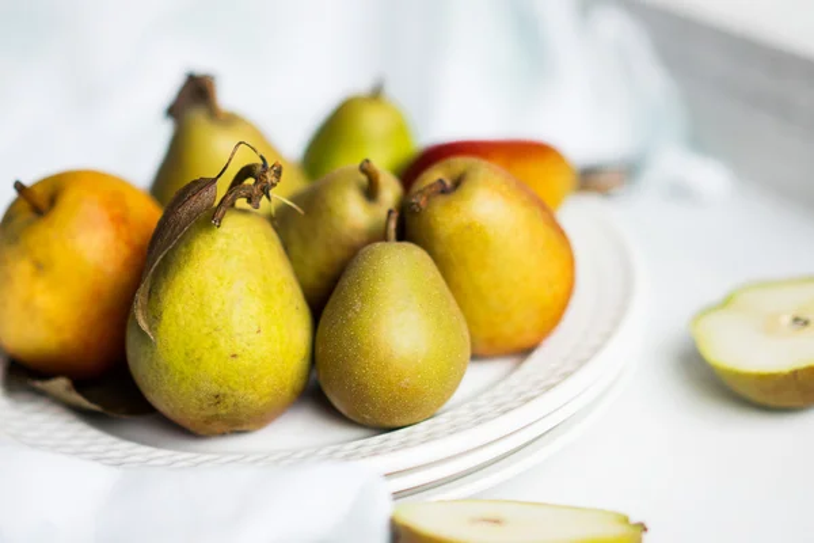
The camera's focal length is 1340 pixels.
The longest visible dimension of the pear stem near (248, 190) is 3.0 cm.
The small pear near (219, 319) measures 6.2 cm across.
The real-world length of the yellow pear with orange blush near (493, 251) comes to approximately 7.8 cm.
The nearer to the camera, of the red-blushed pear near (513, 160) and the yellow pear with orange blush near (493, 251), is the yellow pear with orange blush.
